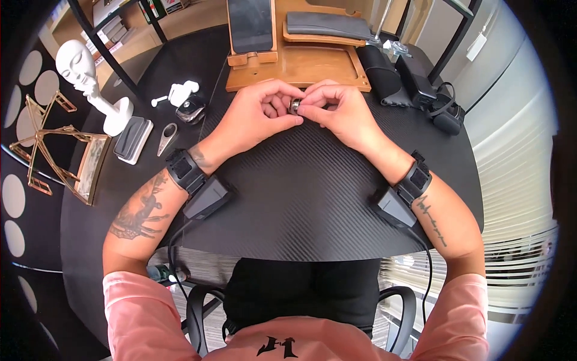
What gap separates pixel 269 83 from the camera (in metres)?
0.22

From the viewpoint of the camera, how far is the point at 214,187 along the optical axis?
0.22 meters

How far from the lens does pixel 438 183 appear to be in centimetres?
18.2

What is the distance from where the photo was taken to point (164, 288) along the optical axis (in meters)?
0.19

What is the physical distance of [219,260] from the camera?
0.98 metres

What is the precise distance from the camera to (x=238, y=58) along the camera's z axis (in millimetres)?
282

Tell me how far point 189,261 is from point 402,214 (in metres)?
1.14

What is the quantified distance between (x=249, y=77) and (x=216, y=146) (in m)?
0.18

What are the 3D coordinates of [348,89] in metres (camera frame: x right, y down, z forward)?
(0.084, -0.112, 0.207)

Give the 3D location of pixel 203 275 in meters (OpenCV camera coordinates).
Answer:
(-0.454, 0.565, 0.887)

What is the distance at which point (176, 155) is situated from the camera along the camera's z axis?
21.4 centimetres

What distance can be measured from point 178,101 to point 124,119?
0.487 ft

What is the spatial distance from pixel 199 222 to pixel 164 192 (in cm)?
7.9

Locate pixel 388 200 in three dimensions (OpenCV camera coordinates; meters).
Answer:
(0.132, 0.030, 0.204)

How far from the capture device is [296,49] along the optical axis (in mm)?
335

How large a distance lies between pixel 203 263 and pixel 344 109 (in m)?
1.10

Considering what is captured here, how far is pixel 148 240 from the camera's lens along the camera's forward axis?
197 mm

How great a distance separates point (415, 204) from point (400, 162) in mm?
67
